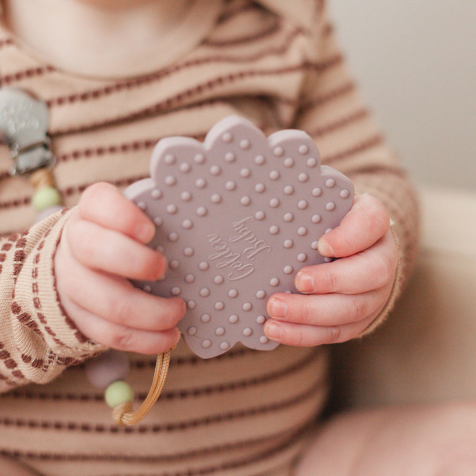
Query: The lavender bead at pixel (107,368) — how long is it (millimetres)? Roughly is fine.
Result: 16 millimeters
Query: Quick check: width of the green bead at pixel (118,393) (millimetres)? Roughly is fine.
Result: 10 millimeters
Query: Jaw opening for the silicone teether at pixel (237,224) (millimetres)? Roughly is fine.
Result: 70 millimeters
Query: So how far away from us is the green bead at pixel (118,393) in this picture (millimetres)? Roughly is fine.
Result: 273 millimeters
